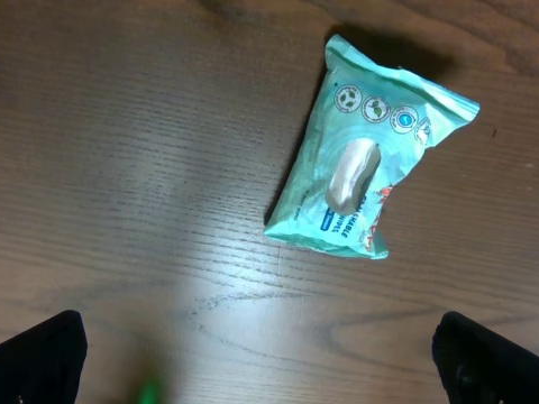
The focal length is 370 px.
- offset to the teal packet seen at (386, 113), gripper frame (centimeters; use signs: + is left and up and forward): -6.5, +3.2, +11.5
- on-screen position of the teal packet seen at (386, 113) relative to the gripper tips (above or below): above
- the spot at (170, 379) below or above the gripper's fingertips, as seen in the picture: below
